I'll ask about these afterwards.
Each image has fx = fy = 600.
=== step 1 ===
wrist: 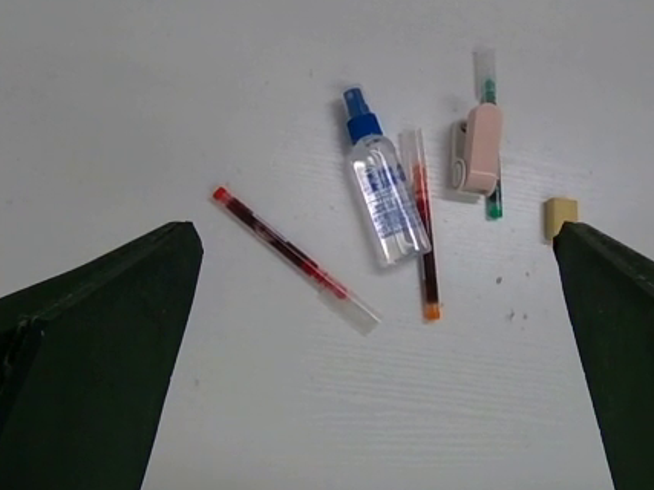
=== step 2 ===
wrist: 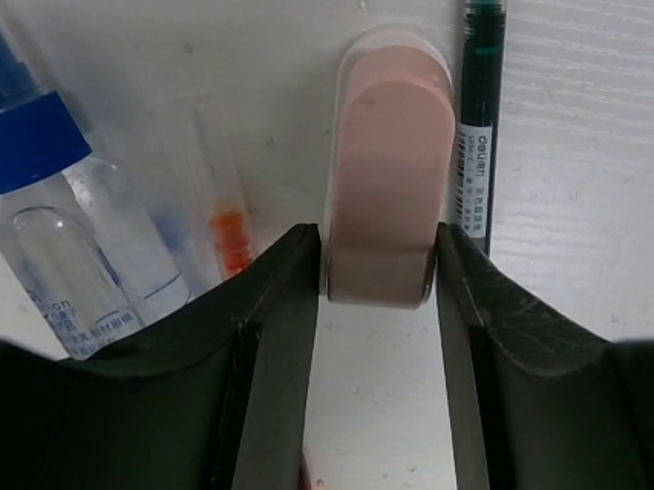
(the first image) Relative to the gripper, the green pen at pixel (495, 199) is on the right.
